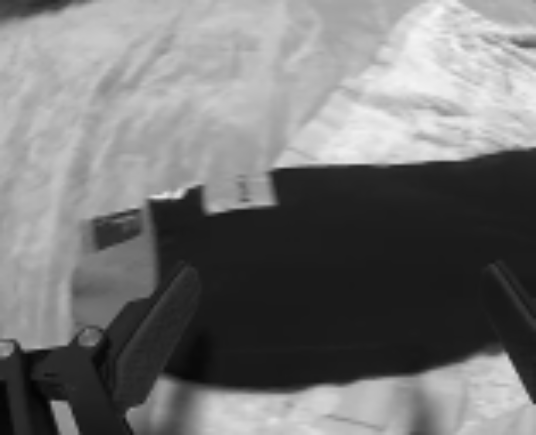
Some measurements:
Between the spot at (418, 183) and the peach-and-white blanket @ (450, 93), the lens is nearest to the spot at (418, 183).
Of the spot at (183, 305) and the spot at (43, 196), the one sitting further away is the spot at (43, 196).
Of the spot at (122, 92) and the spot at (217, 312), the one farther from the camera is the spot at (122, 92).
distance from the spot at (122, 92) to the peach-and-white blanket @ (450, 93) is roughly 0.303 m
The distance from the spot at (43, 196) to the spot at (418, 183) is 0.262 m.
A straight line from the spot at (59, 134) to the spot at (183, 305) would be 0.221 m long.
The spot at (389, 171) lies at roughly 0.221 m from the camera.
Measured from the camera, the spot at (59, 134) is 0.245 m away.
